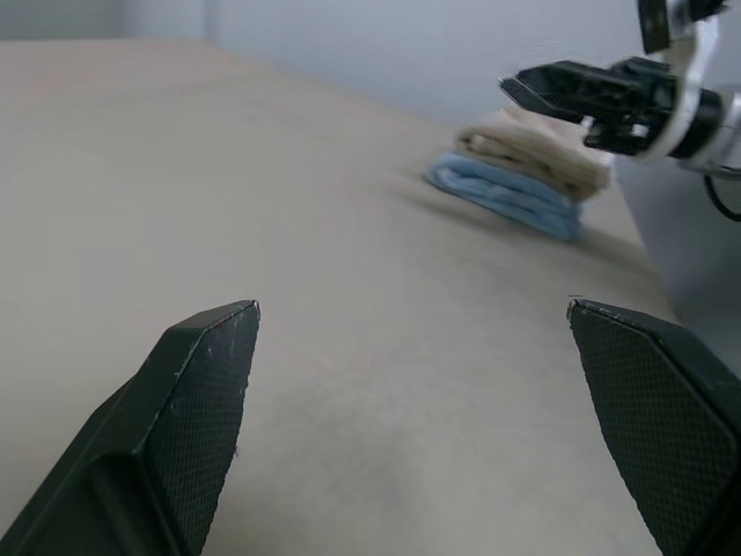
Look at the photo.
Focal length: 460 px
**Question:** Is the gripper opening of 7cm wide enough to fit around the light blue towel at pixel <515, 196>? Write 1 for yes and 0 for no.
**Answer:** 1

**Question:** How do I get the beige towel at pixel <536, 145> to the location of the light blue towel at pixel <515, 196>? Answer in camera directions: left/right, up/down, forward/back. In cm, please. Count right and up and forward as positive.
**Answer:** -1.7, -4.6, +0.9

